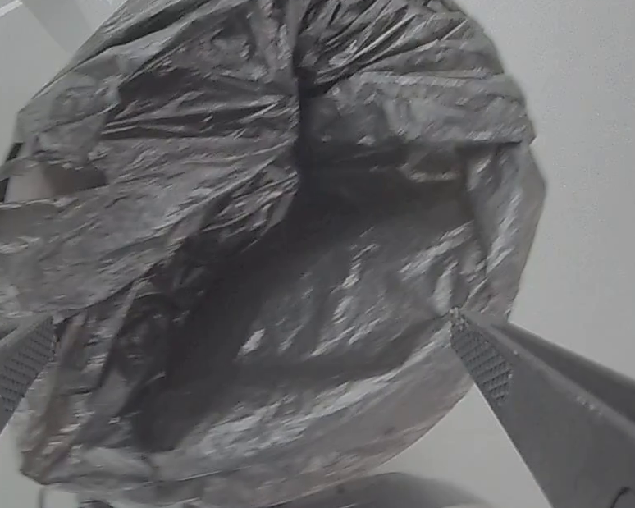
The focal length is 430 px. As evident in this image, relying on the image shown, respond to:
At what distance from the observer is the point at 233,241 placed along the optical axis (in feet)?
0.68

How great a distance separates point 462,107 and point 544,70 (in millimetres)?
435

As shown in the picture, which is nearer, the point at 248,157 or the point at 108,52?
the point at 108,52

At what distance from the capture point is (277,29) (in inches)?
5.85

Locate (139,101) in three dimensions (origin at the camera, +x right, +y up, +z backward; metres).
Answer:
(-0.062, 0.051, -0.133)

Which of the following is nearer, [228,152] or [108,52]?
[108,52]

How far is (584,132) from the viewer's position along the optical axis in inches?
21.03

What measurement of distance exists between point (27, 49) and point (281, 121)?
1.075 feet

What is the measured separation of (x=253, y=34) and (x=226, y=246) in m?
0.10

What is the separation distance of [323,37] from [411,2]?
0.04 metres

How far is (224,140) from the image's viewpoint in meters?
0.16

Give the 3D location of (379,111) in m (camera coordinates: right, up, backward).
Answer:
(0.029, 0.061, -0.183)

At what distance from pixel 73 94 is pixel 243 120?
0.07 m

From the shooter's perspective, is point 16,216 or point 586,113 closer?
point 16,216

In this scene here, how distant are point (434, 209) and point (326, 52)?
0.276 ft

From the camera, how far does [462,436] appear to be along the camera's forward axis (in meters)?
0.54

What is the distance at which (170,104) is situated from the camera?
0.14 meters

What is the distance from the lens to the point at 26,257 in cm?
13.2

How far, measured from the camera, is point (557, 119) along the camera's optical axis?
20.27 inches

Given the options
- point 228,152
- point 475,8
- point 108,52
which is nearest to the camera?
point 108,52

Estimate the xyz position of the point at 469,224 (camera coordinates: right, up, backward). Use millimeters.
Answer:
(63, 10, -177)

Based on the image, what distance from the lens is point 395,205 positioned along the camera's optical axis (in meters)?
0.21

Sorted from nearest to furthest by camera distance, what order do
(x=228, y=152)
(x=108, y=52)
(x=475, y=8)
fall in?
1. (x=108, y=52)
2. (x=228, y=152)
3. (x=475, y=8)
